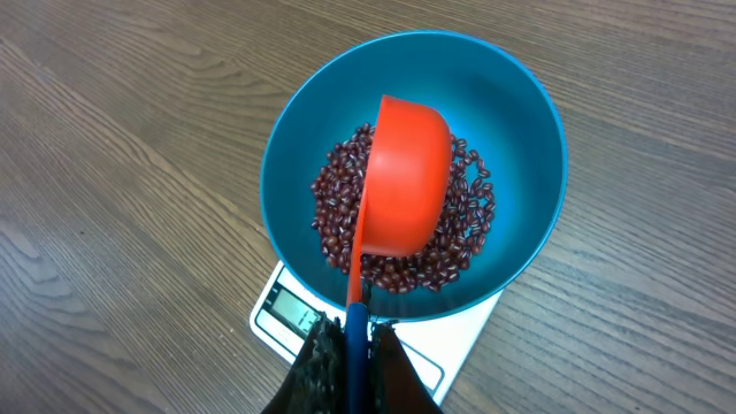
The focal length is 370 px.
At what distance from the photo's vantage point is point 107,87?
0.45m

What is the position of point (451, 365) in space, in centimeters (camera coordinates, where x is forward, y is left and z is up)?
(24.1, -5.6, -10.3)

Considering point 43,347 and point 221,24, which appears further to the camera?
point 221,24

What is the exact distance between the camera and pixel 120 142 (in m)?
0.42

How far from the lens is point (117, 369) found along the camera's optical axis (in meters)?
0.33

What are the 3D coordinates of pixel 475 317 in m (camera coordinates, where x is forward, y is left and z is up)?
(0.244, -0.072, -0.074)

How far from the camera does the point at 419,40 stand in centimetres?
22.9

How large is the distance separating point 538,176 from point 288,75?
27.0cm

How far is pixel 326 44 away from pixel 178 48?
0.623ft

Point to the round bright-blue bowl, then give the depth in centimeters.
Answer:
(529, 104), 20.2 centimeters

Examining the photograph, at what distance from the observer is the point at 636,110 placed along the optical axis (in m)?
0.28

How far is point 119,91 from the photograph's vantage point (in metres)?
0.44

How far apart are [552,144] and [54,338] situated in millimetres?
465

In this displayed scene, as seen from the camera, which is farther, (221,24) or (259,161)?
(221,24)

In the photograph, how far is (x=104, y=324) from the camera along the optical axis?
35.1 cm

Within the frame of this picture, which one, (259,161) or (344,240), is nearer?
(344,240)

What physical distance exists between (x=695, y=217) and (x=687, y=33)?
146 millimetres

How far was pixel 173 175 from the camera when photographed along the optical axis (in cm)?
38.0
